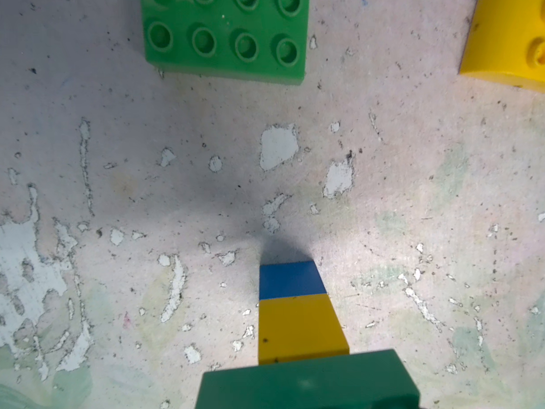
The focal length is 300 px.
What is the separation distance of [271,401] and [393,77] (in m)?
0.140

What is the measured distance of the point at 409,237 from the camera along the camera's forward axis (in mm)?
163

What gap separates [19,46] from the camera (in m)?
0.148

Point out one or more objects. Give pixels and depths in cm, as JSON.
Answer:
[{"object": "dark green brick", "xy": [308, 394], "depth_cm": 7.4}, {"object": "loose green brick", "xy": [223, 23], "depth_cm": 12.8}]

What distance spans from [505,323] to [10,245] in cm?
29.0

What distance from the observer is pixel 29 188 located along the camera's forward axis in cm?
16.0

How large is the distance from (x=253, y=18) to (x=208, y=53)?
2.2cm

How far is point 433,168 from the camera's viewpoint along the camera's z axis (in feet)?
0.506

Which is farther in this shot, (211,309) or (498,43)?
(211,309)

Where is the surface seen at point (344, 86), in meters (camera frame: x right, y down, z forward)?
(0.035, -0.051, 0.147)

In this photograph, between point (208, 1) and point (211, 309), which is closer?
point (208, 1)

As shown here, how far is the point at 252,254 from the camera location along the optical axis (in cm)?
16.6

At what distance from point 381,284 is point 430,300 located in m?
0.035

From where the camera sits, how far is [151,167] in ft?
0.516

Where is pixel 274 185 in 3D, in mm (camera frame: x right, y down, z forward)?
(2, -8, 158)

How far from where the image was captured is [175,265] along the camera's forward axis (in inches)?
6.61

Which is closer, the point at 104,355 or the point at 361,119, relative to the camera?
the point at 361,119

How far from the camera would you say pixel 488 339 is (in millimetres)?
177
